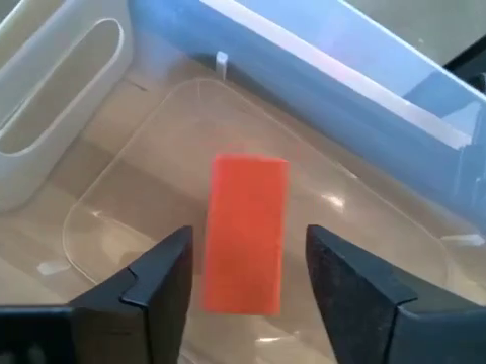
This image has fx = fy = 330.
Work out how much the end effector should move sideways and vertically to point at the red block at (244, 244). [centimeters] Left: 0.3 cm and down: 0.1 cm.
